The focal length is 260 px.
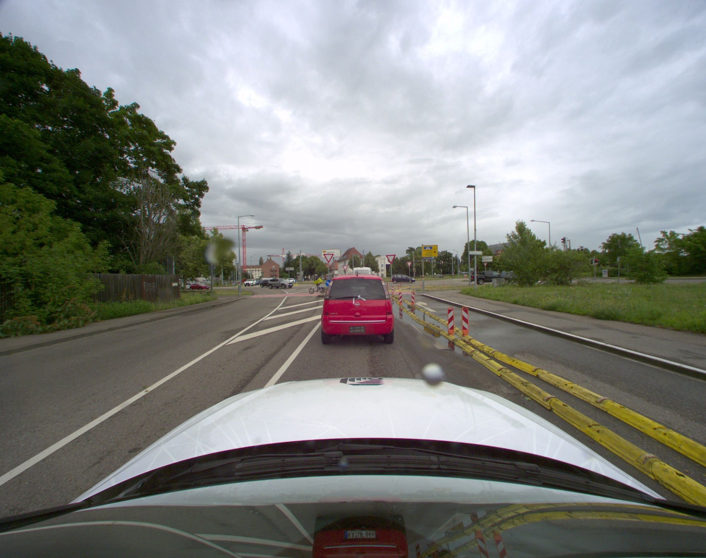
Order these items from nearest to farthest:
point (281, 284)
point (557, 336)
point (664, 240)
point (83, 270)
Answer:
point (557, 336) → point (83, 270) → point (281, 284) → point (664, 240)

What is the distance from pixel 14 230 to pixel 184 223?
44.4ft

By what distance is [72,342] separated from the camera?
7596 mm

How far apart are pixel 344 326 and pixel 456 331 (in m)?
3.15

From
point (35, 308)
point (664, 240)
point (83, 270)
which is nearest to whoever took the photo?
point (35, 308)

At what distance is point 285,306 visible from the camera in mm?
15085

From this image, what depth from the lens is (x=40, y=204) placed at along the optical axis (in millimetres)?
11311

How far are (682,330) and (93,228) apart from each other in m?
24.5

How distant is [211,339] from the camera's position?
6984 mm

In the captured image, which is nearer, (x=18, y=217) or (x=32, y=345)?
(x=32, y=345)

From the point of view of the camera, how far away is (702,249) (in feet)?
131

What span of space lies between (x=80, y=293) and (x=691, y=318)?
1852 cm

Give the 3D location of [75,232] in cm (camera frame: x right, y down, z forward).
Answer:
(-1302, -202, 1216)

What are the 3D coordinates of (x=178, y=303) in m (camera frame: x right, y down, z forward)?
(-11.43, 1.62, 16.81)

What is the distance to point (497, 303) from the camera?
12903mm

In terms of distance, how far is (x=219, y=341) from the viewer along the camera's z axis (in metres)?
6.82

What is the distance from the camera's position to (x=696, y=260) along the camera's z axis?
46195 mm

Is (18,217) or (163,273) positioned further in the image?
(163,273)

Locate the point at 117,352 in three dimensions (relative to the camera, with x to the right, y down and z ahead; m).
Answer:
(-5.53, 1.71, 6.07)

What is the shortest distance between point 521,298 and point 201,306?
720 inches

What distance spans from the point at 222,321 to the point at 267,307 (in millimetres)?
4838

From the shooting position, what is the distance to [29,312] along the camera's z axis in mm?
8828

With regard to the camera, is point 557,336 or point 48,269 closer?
point 557,336
